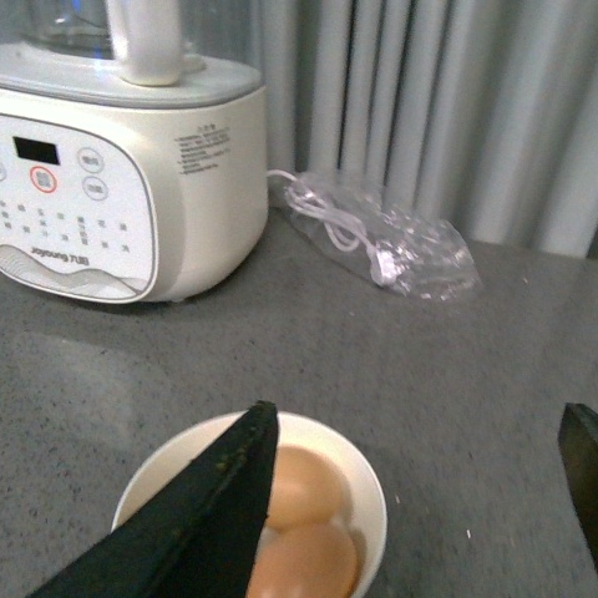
Question: I'm trying to aim at the bowl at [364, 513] — tell me the sideways and up/down shift. Use millimeters. Number only. Positive means right and up.
Answer: [-12, -140]

Question: How far should you strafe to line up with the egg at [309, 561] (millimeters)? Number only. Use signs: + is right.
Answer: -35

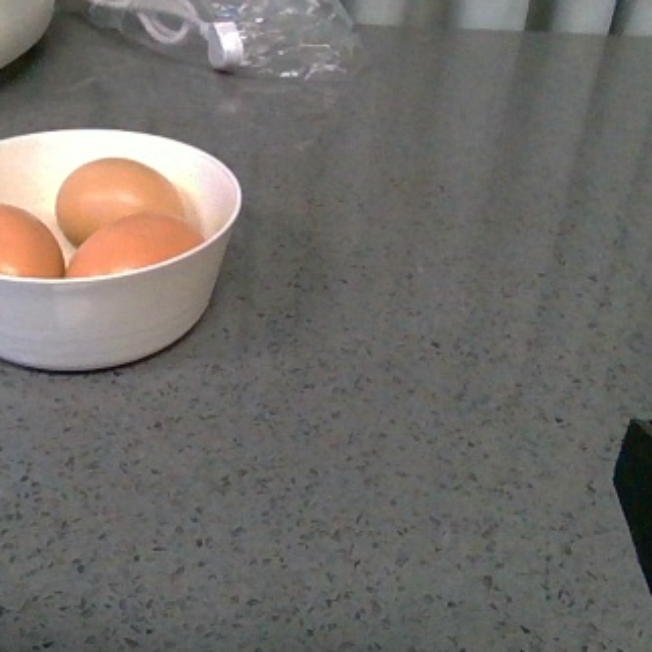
Question: How far should you strafe to line up with the bowl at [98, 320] (millimeters)? Number only. Positive means right.
Answer: -44

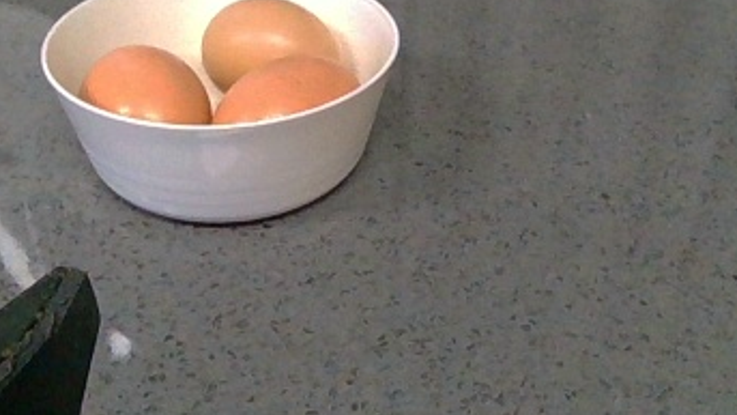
Question: How far should you strafe to line up with the bowl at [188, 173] (millimeters)? Number only. Positive means right.
Answer: -59

